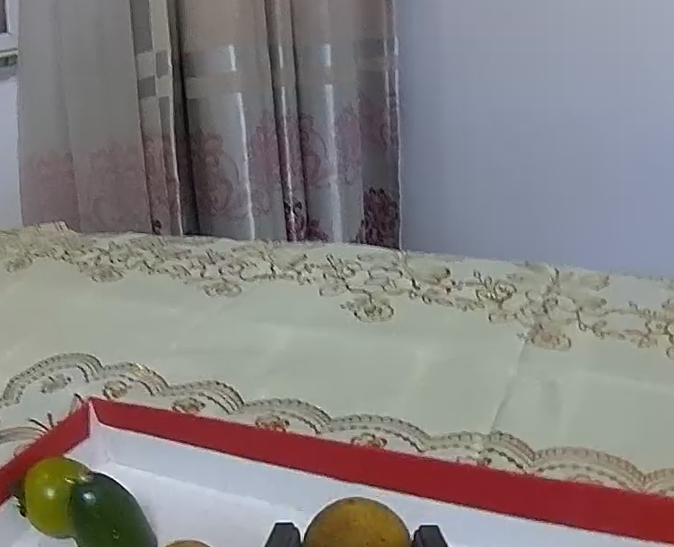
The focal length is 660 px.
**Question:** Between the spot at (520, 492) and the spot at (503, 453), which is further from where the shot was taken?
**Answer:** spot at (503, 453)

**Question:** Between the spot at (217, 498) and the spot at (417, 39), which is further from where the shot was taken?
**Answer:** spot at (417, 39)

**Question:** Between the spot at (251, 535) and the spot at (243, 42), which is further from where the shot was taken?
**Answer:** spot at (243, 42)

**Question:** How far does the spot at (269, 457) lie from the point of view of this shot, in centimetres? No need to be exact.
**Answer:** 27

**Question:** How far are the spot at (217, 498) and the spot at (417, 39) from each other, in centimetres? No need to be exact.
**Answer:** 113

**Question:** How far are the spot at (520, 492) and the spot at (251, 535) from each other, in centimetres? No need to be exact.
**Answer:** 11

